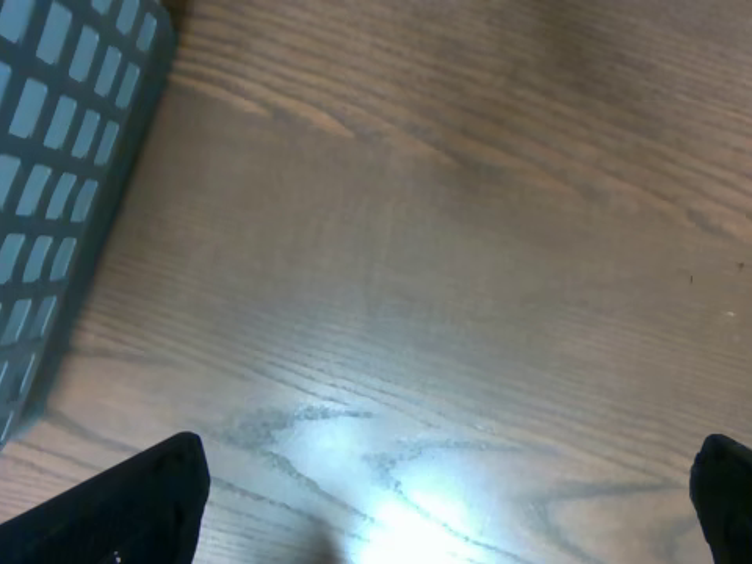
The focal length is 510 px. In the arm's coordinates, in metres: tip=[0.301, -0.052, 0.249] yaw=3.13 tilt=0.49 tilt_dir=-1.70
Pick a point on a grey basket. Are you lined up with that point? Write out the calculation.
Grey basket: pixel (57, 63)
Spot straight below the gripper: (425, 340)
Offset right in the picture ~ -0.177 m
Offset up in the picture ~ 0.139 m
Picture right, in the arm's axes = (cos(yaw), sin(yaw)) = (cos(3.13), sin(3.13)) = (-1.000, 0.012)
Picture up, in the arm's axes = (-sin(yaw), cos(yaw)) = (-0.012, -1.000)
Move = offset right * picture right + offset up * picture up = -0.177 * (-1.000, 0.012) + 0.139 * (-0.012, -1.000) = (0.175, -0.141) m
Goal = tip + move = (0.301, -0.052) + (0.175, -0.141) = (0.476, -0.193) m
Length of the move = sqrt(0.175**2 + (-0.141)**2) = 0.225 m
Lined up (within 0.02 m)? 0.225 >= 0.02, so no
